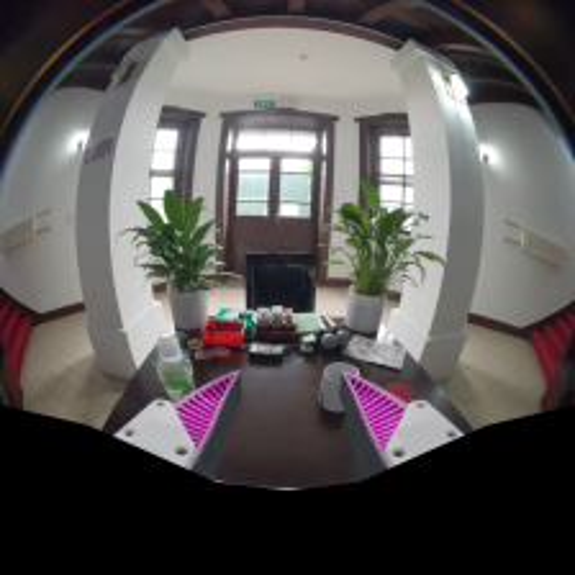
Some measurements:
the depth at point (x=124, y=173)?
[1] 0.36 metres
[2] 1.01 metres
[3] 0.60 metres
[2]
Does point (x=332, y=127) appear closer to the camera than point (x=240, y=222) in this picture?
[1] No
[2] Yes
[2]
which one is more distant point (x=260, y=201) or point (x=188, y=188)
[1] point (x=188, y=188)
[2] point (x=260, y=201)
[2]
Between point (x=275, y=180) and point (x=263, y=127), how far is it?
[1] 1.11 metres
[2] 1.85 metres
[3] 3.09 metres
[1]
